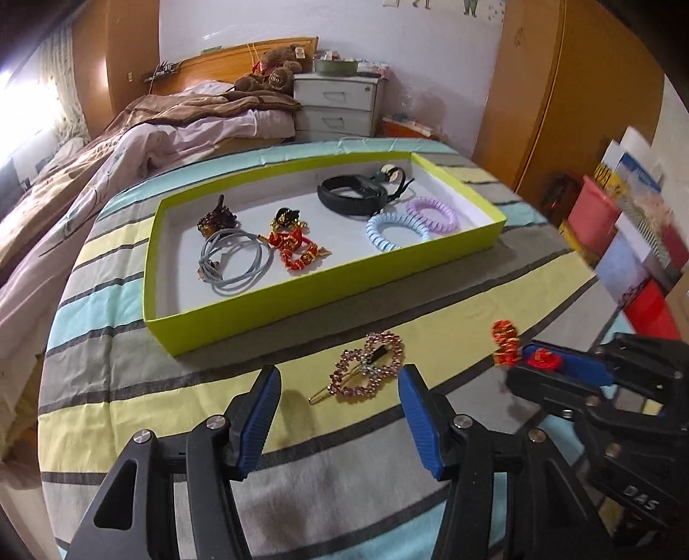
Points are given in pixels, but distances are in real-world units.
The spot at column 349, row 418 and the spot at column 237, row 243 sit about 154mm from each other.
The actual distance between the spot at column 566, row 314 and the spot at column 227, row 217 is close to 309mm.
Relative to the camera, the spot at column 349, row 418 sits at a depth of 124mm.
